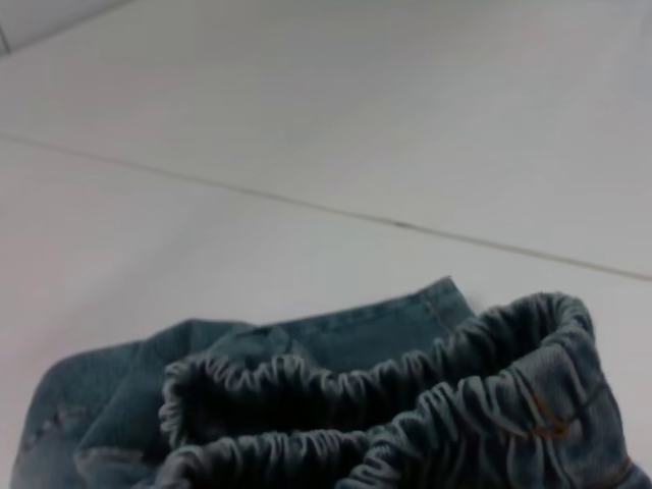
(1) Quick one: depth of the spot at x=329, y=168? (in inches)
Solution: About 21.0 in
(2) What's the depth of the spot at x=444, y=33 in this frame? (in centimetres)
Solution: About 77.5 cm
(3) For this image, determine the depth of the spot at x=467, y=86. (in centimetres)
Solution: About 63.9 cm
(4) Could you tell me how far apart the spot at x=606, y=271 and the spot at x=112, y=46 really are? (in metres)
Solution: About 0.745 m
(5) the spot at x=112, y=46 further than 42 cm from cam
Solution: Yes
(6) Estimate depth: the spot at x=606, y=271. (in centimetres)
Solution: About 38.9 cm
